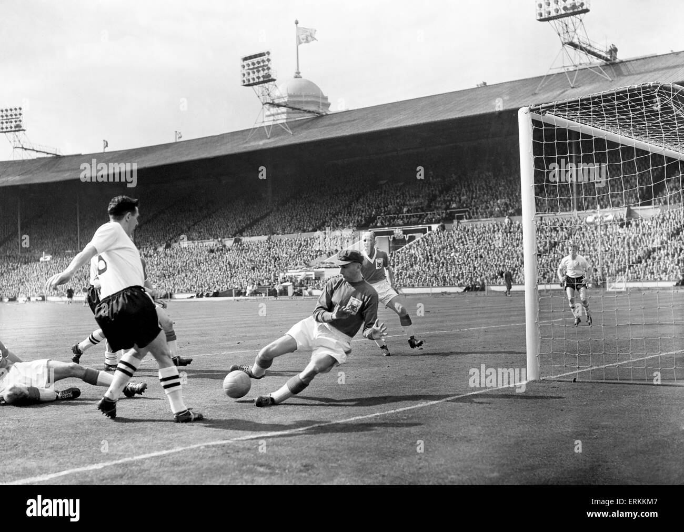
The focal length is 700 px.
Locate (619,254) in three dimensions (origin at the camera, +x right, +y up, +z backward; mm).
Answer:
(11834, 472, -30078)

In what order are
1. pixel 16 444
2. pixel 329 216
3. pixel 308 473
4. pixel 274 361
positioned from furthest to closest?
pixel 329 216 → pixel 274 361 → pixel 16 444 → pixel 308 473

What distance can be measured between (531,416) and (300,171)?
1791 inches

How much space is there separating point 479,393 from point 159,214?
5210 cm

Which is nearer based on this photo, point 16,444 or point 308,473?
point 308,473

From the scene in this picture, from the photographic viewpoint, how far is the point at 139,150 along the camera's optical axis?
2138 inches

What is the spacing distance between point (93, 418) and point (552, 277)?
1072 inches

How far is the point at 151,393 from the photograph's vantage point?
7.04 meters

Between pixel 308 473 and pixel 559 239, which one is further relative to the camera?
pixel 559 239

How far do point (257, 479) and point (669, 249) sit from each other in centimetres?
2740

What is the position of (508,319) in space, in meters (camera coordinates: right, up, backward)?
(3.97, -1.28, -16.78)

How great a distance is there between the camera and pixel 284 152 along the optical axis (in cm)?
4597

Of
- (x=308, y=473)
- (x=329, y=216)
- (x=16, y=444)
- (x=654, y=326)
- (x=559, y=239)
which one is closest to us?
(x=308, y=473)

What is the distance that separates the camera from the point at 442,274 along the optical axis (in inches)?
1470

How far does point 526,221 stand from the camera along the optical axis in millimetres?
7469

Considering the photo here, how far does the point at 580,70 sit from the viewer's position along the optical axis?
36.2m

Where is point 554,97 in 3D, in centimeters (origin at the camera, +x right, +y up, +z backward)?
(1021, 813, -3388)

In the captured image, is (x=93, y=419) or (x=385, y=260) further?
(x=385, y=260)

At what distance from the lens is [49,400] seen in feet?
21.4

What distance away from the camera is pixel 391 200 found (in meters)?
45.0

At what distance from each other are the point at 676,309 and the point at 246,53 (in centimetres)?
3929

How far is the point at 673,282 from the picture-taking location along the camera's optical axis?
28.2 metres

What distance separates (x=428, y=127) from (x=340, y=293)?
34223mm
